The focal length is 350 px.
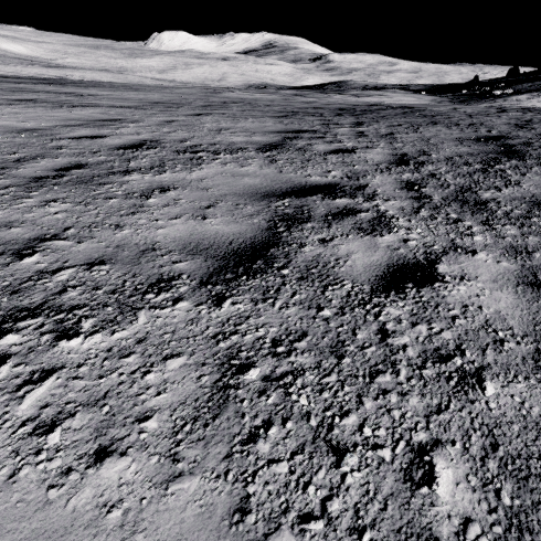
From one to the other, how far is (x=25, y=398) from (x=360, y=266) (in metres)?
2.00

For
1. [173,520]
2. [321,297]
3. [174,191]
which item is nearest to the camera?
[173,520]

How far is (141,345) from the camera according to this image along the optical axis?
1.77 m

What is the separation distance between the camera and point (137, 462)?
4.08ft

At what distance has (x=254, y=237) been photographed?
2879 millimetres

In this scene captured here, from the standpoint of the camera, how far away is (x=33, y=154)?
5.01 metres

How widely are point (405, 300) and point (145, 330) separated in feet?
4.97

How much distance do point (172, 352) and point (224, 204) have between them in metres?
2.08

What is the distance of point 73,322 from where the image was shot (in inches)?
75.3

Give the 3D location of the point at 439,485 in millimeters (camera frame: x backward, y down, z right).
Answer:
(-1149, 750, 593)

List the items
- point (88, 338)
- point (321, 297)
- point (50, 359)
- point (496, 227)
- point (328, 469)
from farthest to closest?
1. point (496, 227)
2. point (321, 297)
3. point (88, 338)
4. point (50, 359)
5. point (328, 469)

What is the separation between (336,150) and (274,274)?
4.31 metres

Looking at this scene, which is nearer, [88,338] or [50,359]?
[50,359]

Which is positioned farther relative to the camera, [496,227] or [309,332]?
[496,227]

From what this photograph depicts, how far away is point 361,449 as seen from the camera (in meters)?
1.27

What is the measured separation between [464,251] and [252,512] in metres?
2.52

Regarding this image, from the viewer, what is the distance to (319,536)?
1025 millimetres

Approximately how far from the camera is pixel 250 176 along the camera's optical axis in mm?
4455

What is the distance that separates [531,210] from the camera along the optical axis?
3573 millimetres

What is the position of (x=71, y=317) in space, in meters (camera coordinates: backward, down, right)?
(-1.95, 0.25, -1.04)

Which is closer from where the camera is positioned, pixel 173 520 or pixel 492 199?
pixel 173 520

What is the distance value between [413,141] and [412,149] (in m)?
0.81

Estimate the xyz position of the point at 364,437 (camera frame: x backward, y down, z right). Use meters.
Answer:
(-1.31, 0.65, 0.37)
